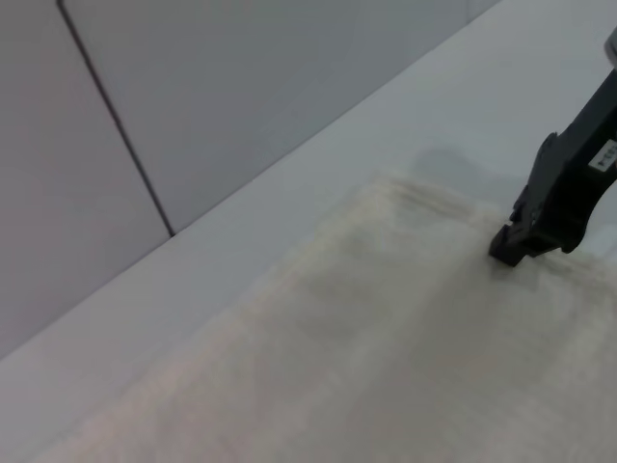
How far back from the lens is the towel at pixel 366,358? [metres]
It's about 0.367 m away.
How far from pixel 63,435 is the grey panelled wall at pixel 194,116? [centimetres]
Straight line: 23.7 cm.
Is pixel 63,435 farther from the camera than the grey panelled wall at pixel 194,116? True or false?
False.
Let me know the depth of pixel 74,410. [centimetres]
Its depth is about 38.3 cm.
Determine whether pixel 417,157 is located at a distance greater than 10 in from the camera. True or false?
True.
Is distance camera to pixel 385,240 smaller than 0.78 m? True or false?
True.
